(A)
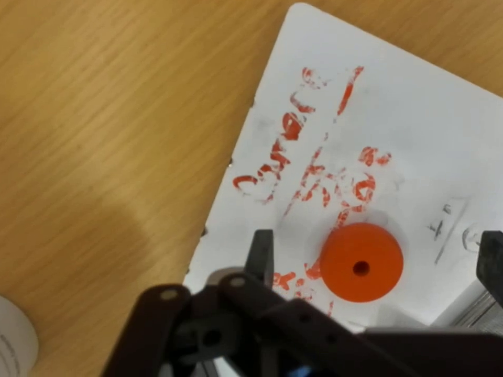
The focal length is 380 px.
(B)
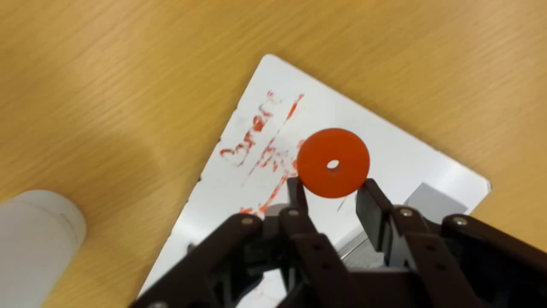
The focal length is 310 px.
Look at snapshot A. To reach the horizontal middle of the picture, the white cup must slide right.
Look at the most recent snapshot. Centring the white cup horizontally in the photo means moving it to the right.
